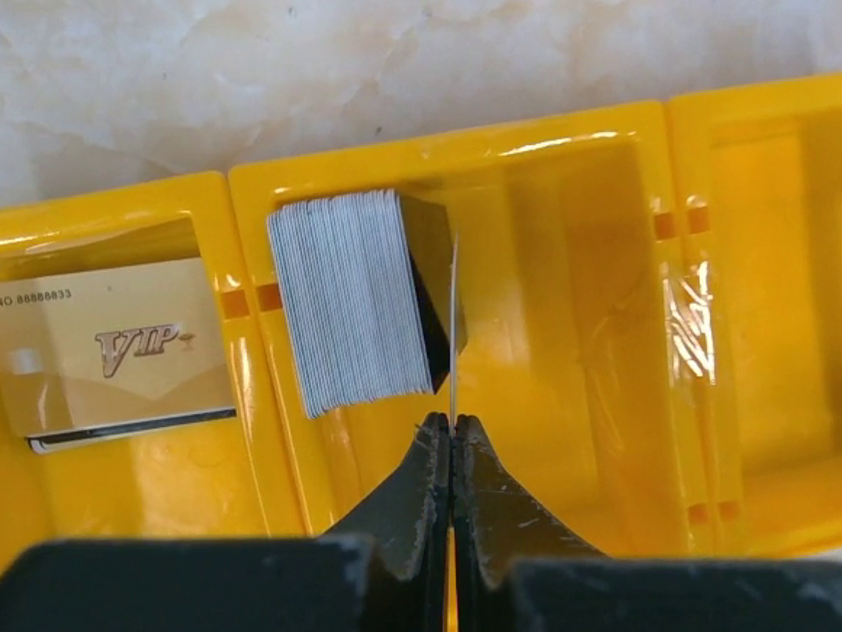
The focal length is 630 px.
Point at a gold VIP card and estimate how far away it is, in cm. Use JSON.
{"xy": [103, 337], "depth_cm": 21.8}
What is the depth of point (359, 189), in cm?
16.6
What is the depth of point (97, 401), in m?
0.22
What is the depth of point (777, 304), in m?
0.27
